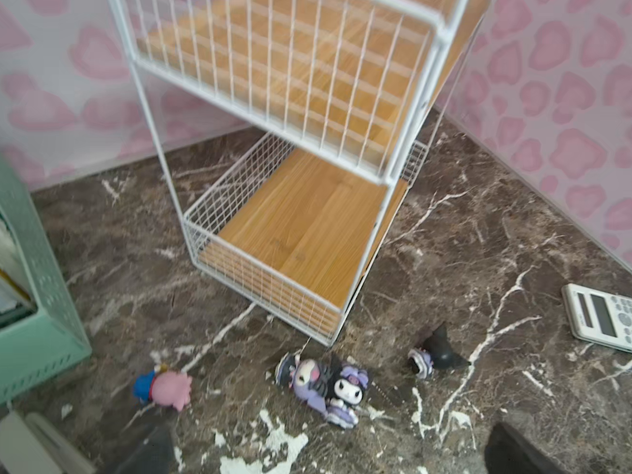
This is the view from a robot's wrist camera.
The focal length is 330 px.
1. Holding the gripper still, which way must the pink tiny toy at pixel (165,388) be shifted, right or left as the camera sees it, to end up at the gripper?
right
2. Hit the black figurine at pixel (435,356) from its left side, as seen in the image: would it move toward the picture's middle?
no
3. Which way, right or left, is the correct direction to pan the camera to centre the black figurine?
right
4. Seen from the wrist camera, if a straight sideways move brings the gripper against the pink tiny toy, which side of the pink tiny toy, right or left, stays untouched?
left
